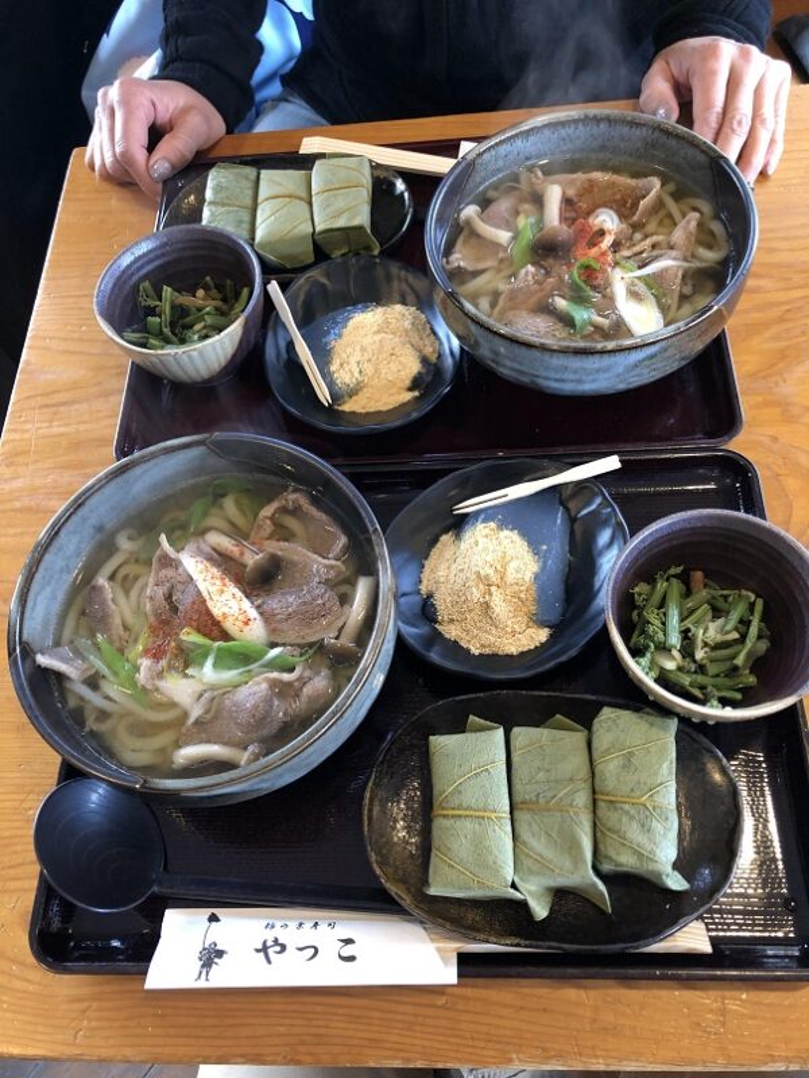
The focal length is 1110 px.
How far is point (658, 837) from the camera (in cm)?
53.0
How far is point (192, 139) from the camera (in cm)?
84.5
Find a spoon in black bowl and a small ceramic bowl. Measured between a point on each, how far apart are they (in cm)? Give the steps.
Spoon in black bowl: pixel (131, 860), depth ≈ 57.9 cm
Small ceramic bowl: pixel (550, 549), depth ≈ 62.8 cm
Offset in the image plane ≈ 27.8 cm
Depth offset = 62.8 - 57.9 = 4.9 cm
Distance = √(offset in the image plane² + depth offset²) = √(27.8² + 4.9²) = 28.2 cm
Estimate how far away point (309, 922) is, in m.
0.55
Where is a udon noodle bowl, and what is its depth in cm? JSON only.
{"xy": [215, 632], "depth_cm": 58.3}
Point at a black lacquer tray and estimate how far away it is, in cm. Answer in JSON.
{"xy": [460, 411], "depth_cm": 70.3}
